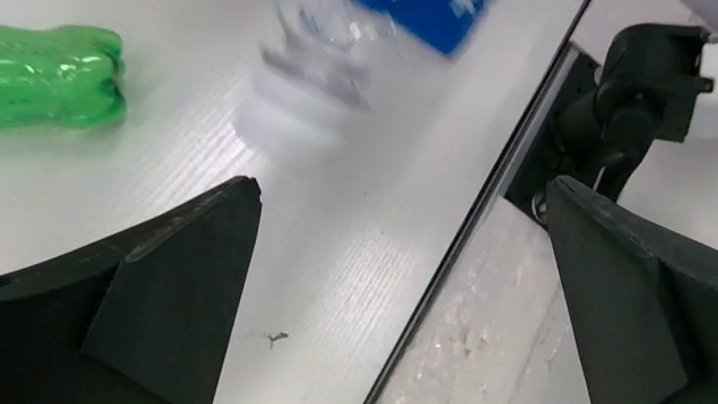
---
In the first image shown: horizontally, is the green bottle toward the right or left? Left
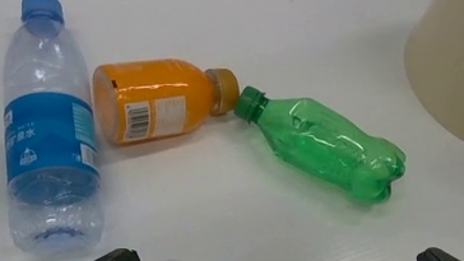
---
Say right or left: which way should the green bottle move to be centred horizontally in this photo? Left
